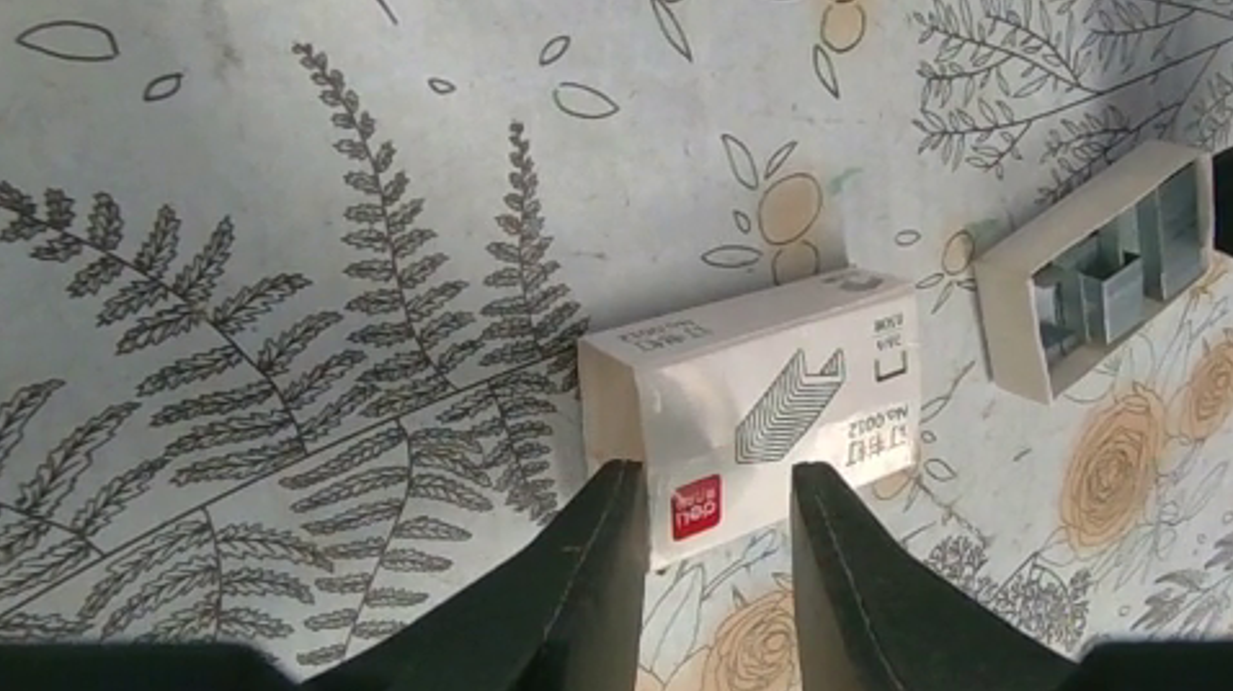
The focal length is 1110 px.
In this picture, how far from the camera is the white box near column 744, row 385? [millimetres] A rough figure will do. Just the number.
156
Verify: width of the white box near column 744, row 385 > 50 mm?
No
